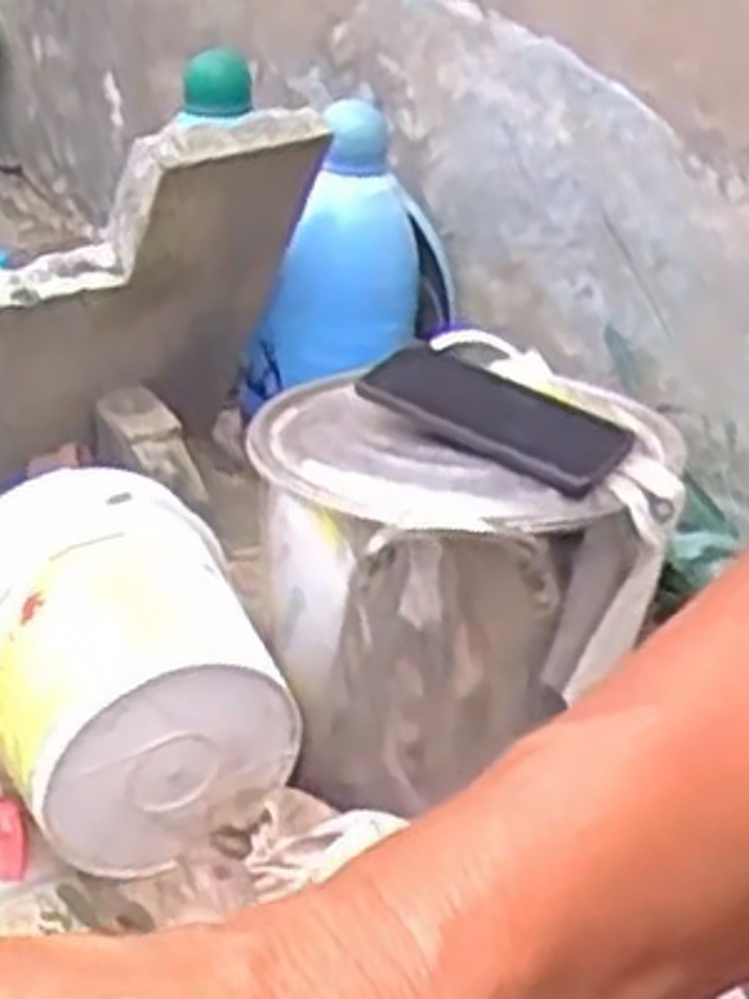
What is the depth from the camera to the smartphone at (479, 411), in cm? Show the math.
Edges: (376, 364), (614, 470)
True size across the line of sight ≈ 16.6 cm
Size in pixels = sqrt((614 - 376)^2 + (470 - 364)^2) = 261 px
Focal length ≈ 1600 px
Depth = focal length * true size / size in pixels = 1600 * 16.6 / 261 = 101.8 cm
